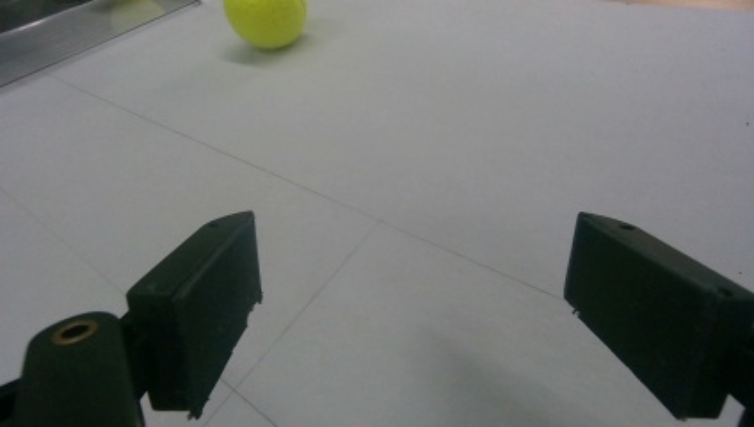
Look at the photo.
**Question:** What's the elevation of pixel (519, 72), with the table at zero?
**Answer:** approximately 0.0 centimetres

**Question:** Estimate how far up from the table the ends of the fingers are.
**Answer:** approximately 5.0 centimetres

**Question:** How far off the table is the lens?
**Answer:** approximately 13.7 centimetres

